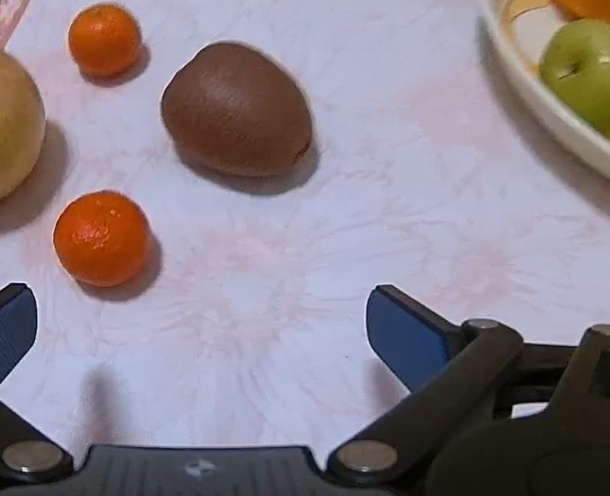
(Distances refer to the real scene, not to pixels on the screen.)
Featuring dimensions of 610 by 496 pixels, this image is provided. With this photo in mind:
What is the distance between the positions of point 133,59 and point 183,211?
8.9 centimetres

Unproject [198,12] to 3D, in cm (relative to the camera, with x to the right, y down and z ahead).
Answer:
(-5.5, -12.7, 28.6)

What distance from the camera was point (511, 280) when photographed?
0.725 ft

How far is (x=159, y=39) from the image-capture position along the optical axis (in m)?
0.274

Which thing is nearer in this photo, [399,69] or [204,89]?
[204,89]

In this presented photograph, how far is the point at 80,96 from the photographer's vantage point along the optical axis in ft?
0.836

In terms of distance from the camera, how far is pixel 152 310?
0.207m

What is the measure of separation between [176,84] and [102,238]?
7.1 centimetres

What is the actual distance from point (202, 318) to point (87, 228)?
5.3cm

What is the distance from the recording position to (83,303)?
0.676ft

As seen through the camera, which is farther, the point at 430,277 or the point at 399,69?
the point at 399,69

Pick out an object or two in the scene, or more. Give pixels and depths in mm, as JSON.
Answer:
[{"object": "brown kiwi", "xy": [236, 108], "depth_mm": 212}, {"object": "cream oval bowl", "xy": [519, 69], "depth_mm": 229}]

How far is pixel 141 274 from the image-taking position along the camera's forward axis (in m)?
0.214

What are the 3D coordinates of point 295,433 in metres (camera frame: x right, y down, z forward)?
(-0.001, 0.064, 0.189)

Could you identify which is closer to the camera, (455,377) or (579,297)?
(455,377)

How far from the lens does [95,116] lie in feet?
0.817

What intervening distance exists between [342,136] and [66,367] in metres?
0.151

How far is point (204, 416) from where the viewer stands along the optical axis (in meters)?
0.190
